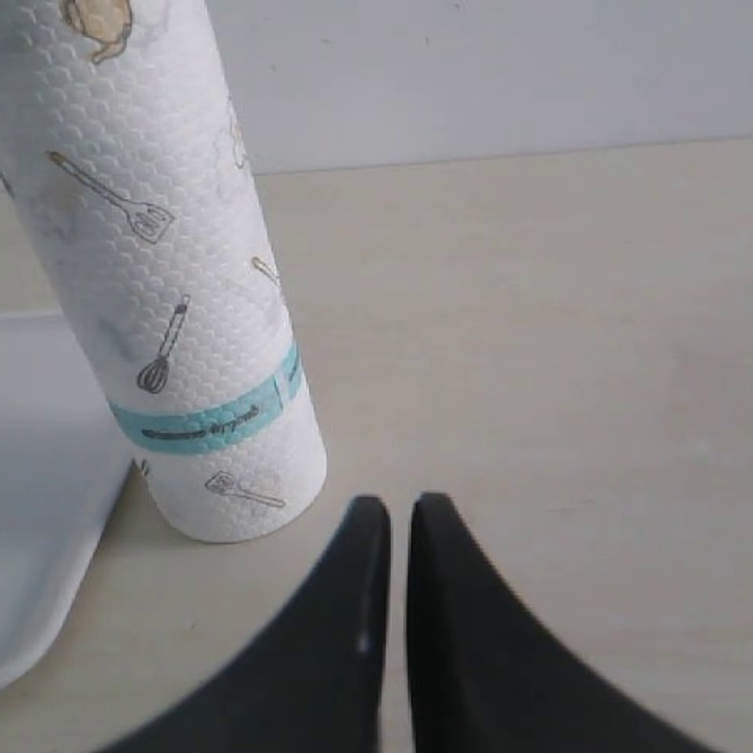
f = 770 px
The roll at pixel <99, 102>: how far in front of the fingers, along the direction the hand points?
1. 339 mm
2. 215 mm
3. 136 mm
3.
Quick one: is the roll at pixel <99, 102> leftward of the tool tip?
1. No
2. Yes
2.
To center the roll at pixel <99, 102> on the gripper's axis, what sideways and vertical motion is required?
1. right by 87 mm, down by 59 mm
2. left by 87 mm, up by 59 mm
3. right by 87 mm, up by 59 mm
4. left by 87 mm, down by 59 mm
2.
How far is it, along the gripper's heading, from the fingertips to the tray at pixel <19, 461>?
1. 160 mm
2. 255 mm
2.
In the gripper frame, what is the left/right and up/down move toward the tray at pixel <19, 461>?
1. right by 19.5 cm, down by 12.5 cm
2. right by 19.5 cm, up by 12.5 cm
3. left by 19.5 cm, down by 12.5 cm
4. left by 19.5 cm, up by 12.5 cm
3.
